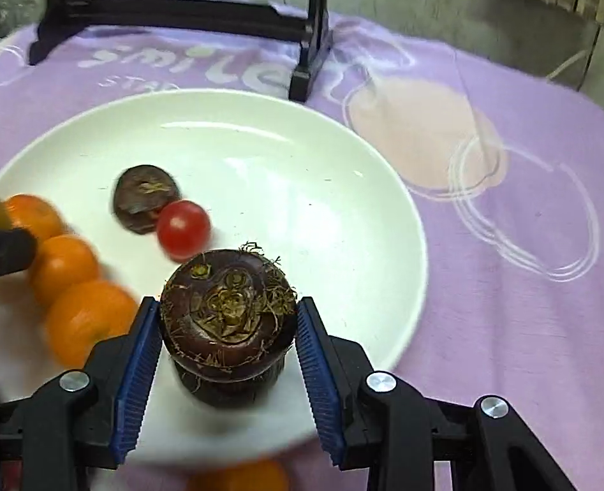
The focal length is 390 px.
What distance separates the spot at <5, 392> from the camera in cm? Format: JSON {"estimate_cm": 11.6}
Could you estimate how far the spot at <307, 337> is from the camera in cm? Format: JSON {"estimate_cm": 10.5}
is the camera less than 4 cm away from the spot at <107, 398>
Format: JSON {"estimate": false}
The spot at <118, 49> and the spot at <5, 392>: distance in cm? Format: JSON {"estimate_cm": 40.9}
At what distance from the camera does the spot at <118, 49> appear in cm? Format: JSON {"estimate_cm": 38.3}
